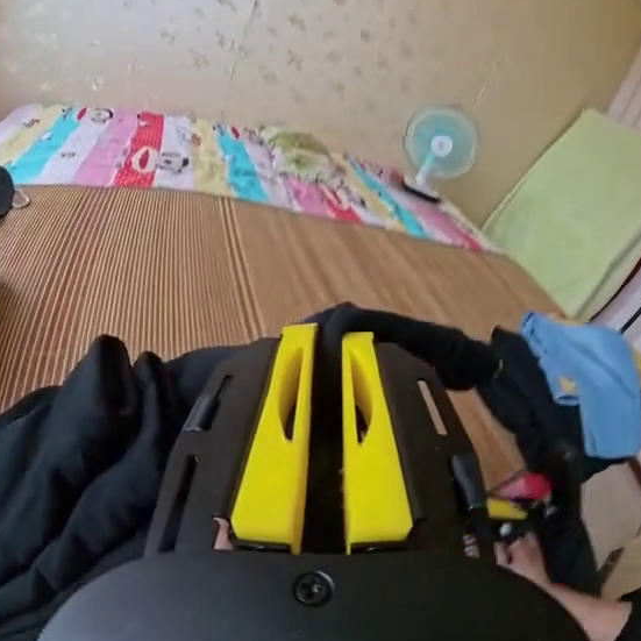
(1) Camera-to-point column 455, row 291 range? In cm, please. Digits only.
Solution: 98.9
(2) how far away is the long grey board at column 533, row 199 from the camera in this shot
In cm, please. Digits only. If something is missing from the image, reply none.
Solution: none
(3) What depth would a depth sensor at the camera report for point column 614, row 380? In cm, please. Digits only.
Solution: 56.0
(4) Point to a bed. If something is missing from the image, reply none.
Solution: column 149, row 253
